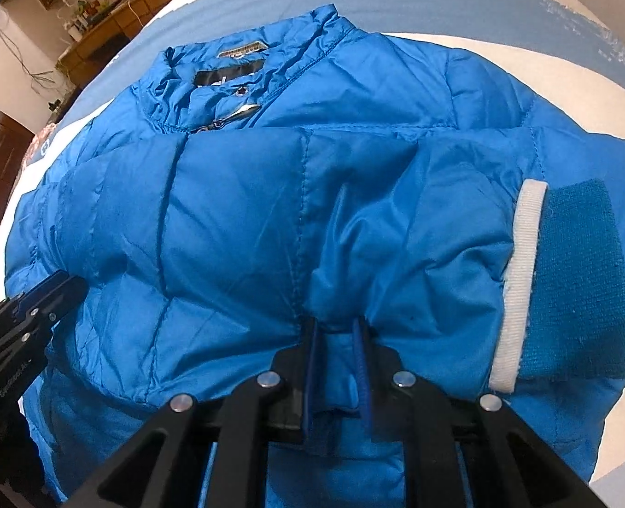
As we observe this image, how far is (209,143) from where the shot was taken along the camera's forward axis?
117 mm

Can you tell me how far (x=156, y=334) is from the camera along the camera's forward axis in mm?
107

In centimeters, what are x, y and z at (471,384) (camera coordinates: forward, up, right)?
(7.8, -4.4, 5.3)

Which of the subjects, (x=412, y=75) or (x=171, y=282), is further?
(x=412, y=75)

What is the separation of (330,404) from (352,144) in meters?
0.10

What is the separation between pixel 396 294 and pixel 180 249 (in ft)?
0.28

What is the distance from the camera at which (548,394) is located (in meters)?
0.08

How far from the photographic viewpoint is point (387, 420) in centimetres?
6.4

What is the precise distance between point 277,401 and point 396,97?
6.12 inches

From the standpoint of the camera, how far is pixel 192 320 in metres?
0.11

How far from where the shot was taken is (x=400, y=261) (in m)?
0.10

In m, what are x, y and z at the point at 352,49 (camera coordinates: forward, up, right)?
(0.155, 0.138, 0.023)

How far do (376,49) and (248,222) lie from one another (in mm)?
148

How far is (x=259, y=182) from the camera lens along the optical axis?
0.351 feet

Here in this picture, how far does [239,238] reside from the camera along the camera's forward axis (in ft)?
0.34

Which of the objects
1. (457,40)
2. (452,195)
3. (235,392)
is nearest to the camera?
(235,392)

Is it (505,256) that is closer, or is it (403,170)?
(505,256)

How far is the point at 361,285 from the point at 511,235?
61 mm

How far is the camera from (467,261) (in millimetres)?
86

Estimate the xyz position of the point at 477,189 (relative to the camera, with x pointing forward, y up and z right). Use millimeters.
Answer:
(93, 25, 62)

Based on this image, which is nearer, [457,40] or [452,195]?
[452,195]

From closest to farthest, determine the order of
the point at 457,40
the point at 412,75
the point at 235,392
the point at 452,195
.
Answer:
the point at 235,392, the point at 452,195, the point at 412,75, the point at 457,40

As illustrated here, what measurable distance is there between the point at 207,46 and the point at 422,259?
264mm
